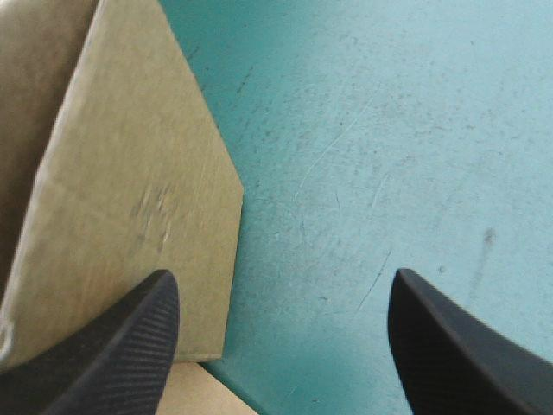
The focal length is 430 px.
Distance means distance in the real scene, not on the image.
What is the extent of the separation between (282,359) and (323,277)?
0.053 metres

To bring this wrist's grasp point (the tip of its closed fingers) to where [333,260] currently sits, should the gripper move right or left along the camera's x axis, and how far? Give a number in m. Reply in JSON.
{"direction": "right", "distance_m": 0.035}

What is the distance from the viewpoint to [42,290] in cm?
8.4

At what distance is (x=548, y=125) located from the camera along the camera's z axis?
28.9 cm

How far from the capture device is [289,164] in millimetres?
291

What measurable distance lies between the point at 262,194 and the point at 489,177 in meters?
0.148

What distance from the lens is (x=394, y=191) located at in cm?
28.0

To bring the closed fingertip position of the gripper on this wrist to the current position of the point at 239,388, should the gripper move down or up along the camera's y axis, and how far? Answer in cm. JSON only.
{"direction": "down", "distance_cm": 8.2}

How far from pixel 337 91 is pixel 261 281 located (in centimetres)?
14.5

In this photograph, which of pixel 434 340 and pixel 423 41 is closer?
pixel 434 340

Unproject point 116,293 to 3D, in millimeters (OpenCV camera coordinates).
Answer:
(-41, 28, 111)

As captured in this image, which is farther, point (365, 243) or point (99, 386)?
point (365, 243)

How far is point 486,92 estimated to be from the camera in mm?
300

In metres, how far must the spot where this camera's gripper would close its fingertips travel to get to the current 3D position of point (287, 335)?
0.142

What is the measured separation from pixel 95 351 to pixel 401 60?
0.293 m

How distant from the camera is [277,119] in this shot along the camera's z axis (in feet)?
0.996

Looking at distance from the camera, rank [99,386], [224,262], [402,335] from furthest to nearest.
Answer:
[224,262] > [402,335] > [99,386]

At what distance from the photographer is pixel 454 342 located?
0.269ft

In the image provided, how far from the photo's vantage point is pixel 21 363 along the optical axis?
0.250 feet

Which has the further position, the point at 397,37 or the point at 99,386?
the point at 397,37

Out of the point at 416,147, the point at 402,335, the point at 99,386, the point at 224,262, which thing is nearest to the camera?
the point at 99,386

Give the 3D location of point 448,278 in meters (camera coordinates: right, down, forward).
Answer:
(0.104, 0.055, 0.259)

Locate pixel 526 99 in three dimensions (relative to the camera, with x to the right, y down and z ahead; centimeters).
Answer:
(17.3, -6.0, 29.7)

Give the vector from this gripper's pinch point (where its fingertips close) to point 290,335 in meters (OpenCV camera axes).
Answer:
(0.008, 0.056, 0.131)

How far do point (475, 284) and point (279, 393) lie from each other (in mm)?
132

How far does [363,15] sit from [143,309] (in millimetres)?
298

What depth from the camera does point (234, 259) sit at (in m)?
0.264
